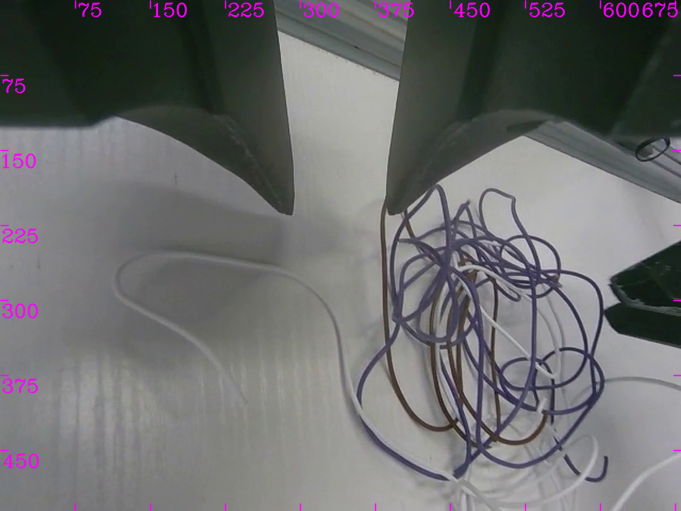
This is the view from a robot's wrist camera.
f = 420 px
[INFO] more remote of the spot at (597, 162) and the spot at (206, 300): the spot at (597, 162)
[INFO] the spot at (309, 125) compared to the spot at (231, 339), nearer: the spot at (231, 339)
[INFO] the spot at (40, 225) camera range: 0.110 m
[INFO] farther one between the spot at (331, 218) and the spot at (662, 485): the spot at (662, 485)
